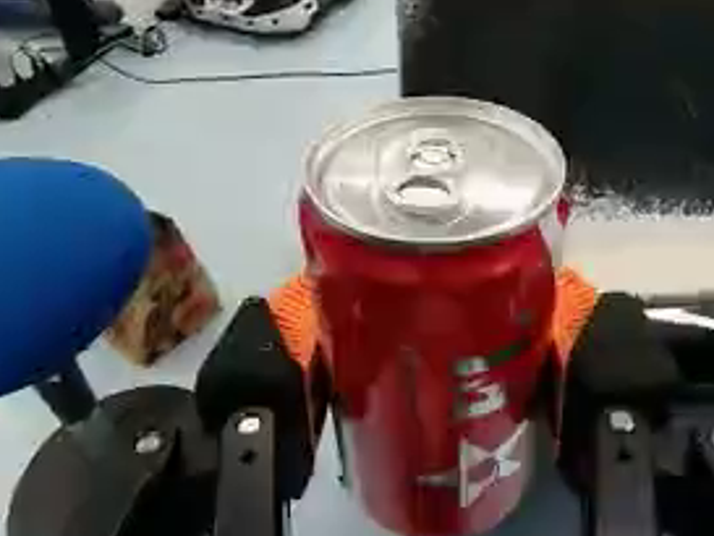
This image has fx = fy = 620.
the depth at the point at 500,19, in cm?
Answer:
49.1cm
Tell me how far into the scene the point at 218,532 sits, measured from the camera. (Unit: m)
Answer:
0.117m
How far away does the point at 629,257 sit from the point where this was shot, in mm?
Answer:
294mm
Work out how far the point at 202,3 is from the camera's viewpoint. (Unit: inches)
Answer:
83.7in
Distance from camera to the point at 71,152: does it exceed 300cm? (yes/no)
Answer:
No
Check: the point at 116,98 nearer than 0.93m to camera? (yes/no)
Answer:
No
